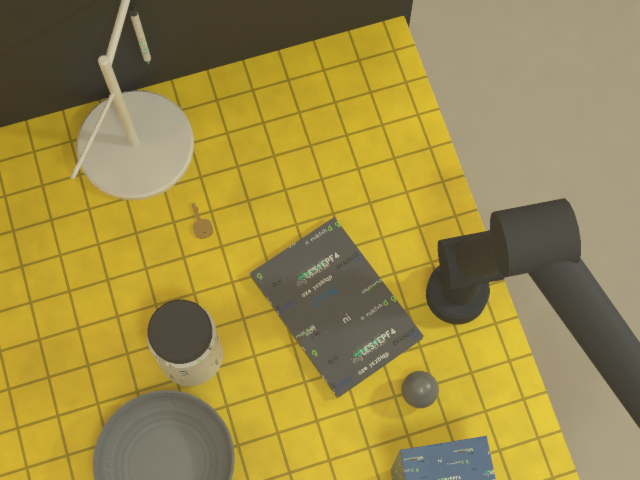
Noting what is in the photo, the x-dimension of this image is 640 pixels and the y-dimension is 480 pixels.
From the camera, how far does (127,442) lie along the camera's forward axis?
1411 millimetres

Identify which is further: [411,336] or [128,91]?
[128,91]

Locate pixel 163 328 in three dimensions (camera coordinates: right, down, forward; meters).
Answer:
(-0.181, 0.102, 1.329)

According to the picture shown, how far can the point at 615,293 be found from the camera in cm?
240.7

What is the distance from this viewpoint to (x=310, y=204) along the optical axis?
1.52 meters

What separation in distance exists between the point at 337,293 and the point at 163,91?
0.37 m

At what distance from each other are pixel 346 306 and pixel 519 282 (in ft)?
3.37

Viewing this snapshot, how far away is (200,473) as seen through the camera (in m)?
1.40

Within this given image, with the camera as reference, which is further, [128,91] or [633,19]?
[633,19]

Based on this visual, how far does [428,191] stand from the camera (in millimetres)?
1526

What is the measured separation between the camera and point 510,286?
241.2 cm

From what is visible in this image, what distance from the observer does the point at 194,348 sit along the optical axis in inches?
52.03

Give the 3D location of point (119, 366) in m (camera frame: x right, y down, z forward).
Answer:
(-0.253, 0.159, 1.450)

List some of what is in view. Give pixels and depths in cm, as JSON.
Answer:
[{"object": "key", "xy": [201, 225], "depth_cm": 150.6}, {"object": "jar", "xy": [185, 342], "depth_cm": 132.4}]

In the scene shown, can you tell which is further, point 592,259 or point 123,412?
point 592,259

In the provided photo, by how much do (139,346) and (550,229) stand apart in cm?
64.6

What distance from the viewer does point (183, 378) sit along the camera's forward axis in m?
1.39

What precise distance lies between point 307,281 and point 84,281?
0.29 meters
